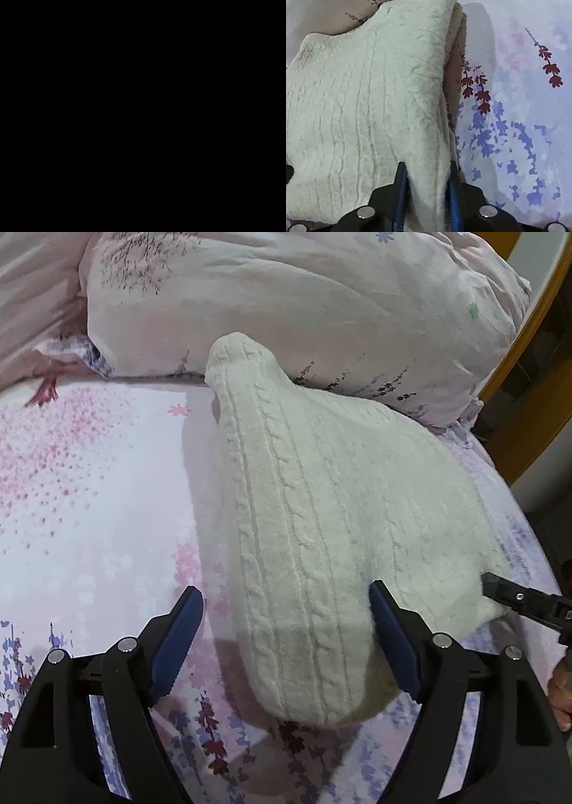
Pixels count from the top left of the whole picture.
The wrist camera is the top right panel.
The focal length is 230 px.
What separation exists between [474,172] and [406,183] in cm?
4.2

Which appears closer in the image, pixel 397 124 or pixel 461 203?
pixel 461 203

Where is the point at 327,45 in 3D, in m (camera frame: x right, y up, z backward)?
(-0.133, 0.093, -0.266)

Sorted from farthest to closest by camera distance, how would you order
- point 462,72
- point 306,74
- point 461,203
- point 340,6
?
1. point 340,6
2. point 306,74
3. point 462,72
4. point 461,203

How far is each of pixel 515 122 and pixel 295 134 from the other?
0.590ft

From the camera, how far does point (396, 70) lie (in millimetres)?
147

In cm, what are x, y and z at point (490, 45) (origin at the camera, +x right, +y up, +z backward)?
(4.8, 5.5, -16.5)

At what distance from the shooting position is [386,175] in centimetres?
12.2

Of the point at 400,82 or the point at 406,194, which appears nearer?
the point at 406,194

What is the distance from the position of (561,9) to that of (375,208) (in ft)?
0.612

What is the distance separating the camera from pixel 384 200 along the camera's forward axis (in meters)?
0.088

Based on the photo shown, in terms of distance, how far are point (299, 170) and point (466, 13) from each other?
8.28 inches

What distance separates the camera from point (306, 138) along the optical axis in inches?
6.64

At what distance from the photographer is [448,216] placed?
0.328 feet

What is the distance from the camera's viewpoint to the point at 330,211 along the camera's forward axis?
134mm

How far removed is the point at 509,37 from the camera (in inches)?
6.27

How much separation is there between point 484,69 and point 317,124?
13.4 centimetres

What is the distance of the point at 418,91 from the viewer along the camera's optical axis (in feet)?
0.421

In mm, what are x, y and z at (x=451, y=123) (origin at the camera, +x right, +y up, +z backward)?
(15, -5, -150)

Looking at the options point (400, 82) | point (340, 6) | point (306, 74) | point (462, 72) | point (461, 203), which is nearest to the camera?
point (461, 203)

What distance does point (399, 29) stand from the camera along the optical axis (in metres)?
0.171

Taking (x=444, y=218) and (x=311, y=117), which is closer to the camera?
(x=444, y=218)

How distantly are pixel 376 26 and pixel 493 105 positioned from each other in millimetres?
140
